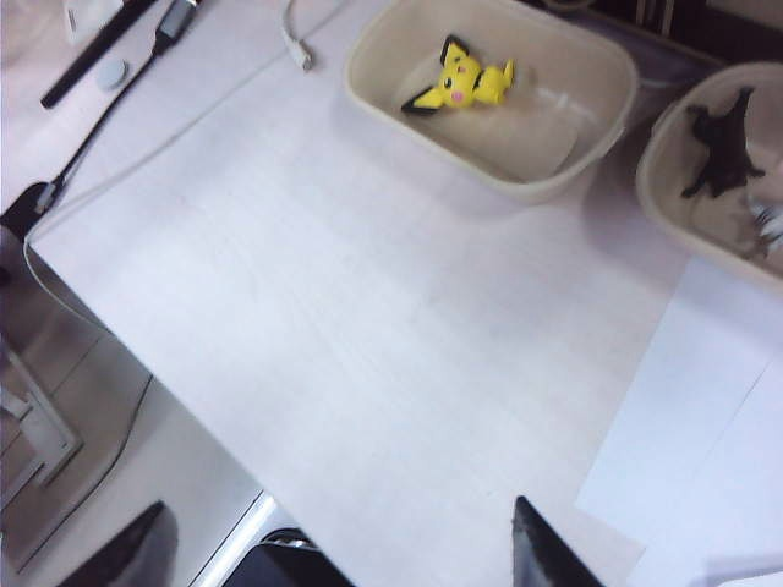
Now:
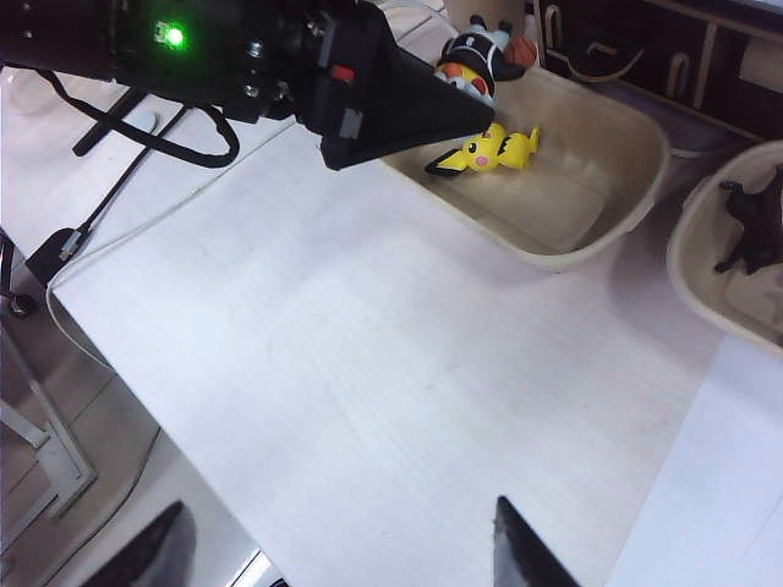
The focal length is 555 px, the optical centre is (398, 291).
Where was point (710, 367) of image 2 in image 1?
[677, 287]
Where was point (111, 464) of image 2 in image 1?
[97, 430]
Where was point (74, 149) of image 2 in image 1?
[42, 101]
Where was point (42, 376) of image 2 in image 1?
[20, 347]
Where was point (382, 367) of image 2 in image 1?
[365, 303]
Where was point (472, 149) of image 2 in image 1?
[448, 85]
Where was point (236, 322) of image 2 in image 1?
[219, 267]
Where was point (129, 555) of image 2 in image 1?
on the gripper
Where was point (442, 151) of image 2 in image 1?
[418, 88]
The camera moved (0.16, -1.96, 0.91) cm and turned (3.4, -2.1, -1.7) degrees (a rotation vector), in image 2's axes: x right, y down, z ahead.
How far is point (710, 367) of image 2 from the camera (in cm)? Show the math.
Same point in image 1: (677, 287)
Lens distortion: small
Corrected for the turn = (677, 287) rotated by (-3.4, 2.1, 1.7) degrees = (703, 329)
Disparity in y = 329 - 367 = -38 px
Pixels from centre = 329 - 291 = 38 px
Depth = (focal length * move down - pixels from centre * move ahead) / disparity = (555 * (-1.96) - 38 * 0.91) / (-38) = (-1087.8 - 34.58) / (-38) = -1122.38 / (-38) = 29.5 cm
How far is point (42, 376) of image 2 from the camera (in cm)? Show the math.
Same point in image 1: (20, 347)
Lens distortion: small
Corrected for the turn = (20, 347) rotated by (-3.4, 2.1, 1.7) degrees = (45, 368)
Disparity in y = 368 - 376 = -8 px, too small to triangulate
Estimated depth: about 153.6 cm
